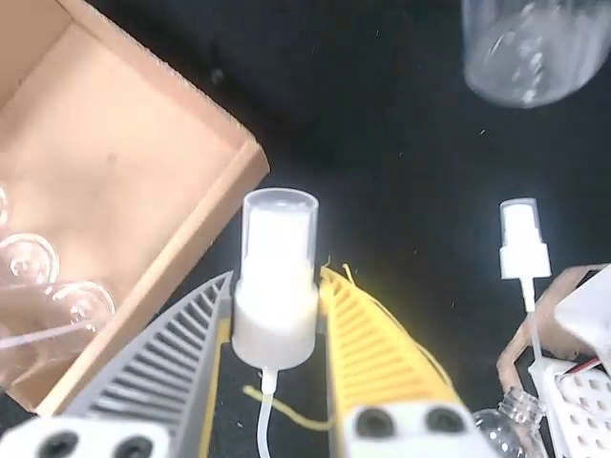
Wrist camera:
What depth does the camera see the point at [452, 161] at? A rough figure will do. about 255 mm
Depth estimate for the point at [416, 182], please. A rough figure will do. about 254 mm
am i right that the point at [438, 265] is further from camera than the point at [386, 387] yes
What distance separates the point at [452, 161] from the point at [416, 182]? A rough figure will do. about 24 mm
What's the distance to the point at [337, 87] from the camera position? A rough figure will do. about 265 mm
Less than 600 mm between the lens and the point at [178, 188]? yes
Tell me how far into the scene the point at [395, 347] sits, measured from the camera. A rough figure will do. about 96 mm
how far is the point at [438, 265] from the point at [386, 387] in real life
A rough figure will do. about 171 mm
